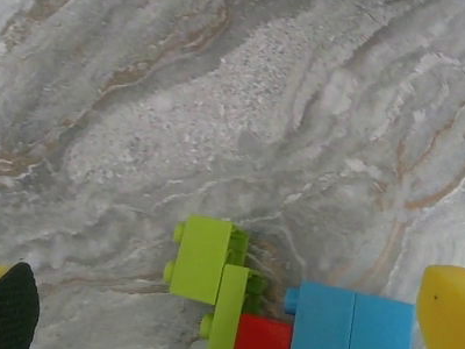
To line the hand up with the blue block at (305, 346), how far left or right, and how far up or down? right: 3 centimetres and down: 6 centimetres
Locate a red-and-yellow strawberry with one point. I can't answer that: there isn't a red-and-yellow strawberry in the photo.
